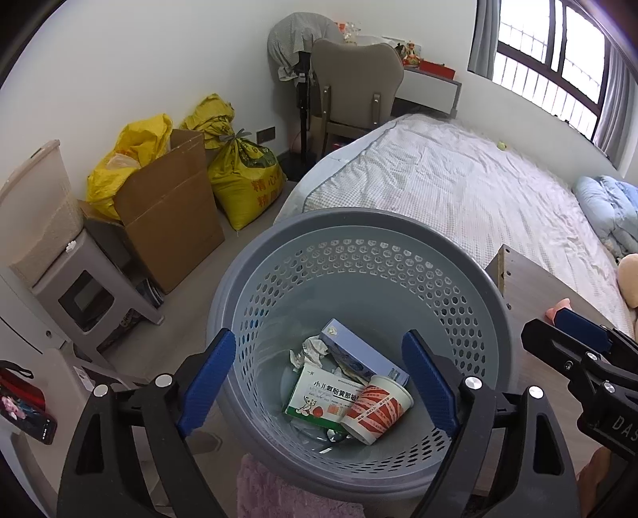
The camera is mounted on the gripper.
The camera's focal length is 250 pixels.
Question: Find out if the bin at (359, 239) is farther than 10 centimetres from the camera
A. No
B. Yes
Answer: B

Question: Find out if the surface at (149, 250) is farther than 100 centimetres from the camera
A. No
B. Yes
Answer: A

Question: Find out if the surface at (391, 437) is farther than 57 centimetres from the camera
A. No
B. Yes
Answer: A

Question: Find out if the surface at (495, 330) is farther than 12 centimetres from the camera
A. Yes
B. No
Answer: A

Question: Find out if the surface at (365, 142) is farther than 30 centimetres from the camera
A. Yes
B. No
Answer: A

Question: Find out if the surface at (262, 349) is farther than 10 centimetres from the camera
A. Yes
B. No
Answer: A

